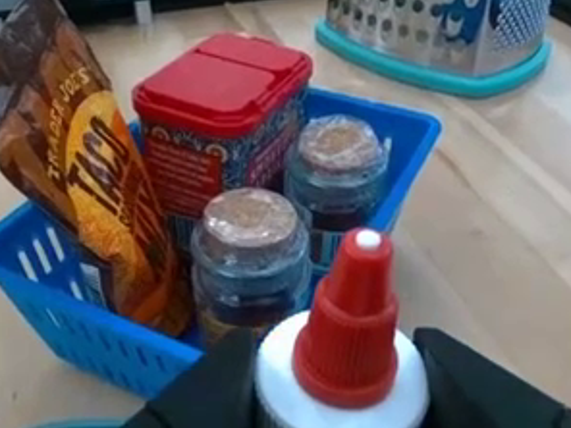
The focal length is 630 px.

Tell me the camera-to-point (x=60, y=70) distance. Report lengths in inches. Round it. 7
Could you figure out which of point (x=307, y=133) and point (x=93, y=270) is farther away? point (x=307, y=133)
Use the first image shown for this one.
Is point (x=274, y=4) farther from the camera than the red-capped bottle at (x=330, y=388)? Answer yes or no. yes
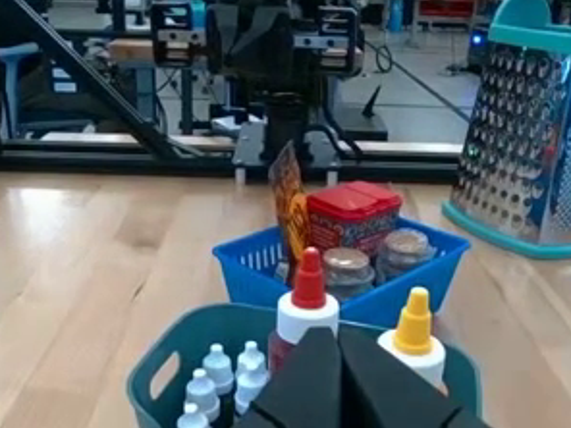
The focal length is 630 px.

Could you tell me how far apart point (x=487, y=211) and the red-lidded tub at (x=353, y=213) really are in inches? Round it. 9
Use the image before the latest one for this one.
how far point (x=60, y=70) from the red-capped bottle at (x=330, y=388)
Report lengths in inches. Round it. 6
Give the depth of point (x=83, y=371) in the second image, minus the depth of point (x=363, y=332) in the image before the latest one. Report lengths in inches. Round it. 12
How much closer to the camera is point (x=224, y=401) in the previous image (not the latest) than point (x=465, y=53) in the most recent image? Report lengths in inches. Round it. 198
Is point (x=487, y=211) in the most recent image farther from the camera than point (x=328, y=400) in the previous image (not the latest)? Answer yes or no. yes
